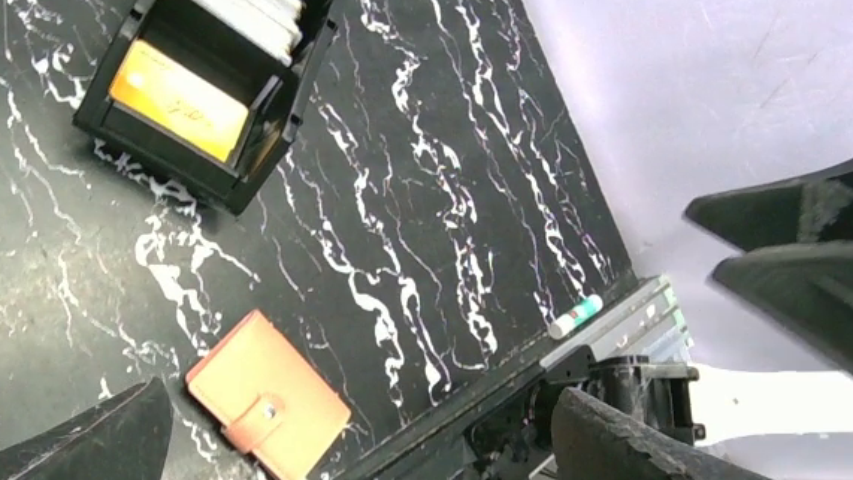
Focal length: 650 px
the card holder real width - 3.0 in
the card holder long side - 4.3 in
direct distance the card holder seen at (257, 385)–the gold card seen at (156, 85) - 8.4 in
